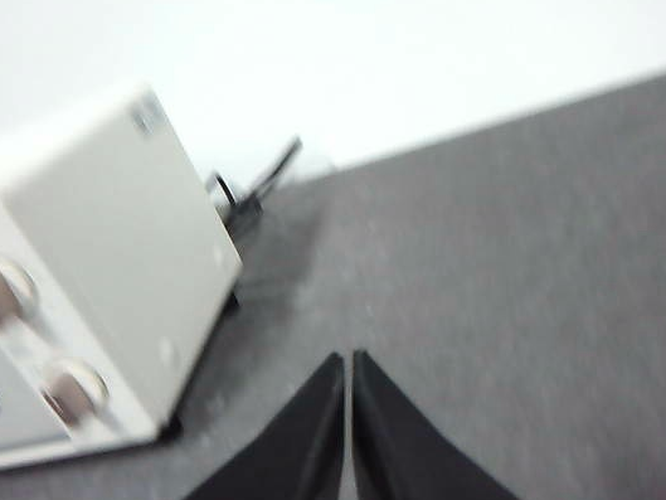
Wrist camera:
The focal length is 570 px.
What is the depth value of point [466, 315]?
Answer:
About 15.9 inches.
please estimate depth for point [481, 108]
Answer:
About 27.0 inches.
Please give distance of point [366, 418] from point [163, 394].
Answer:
About 12.1 inches.
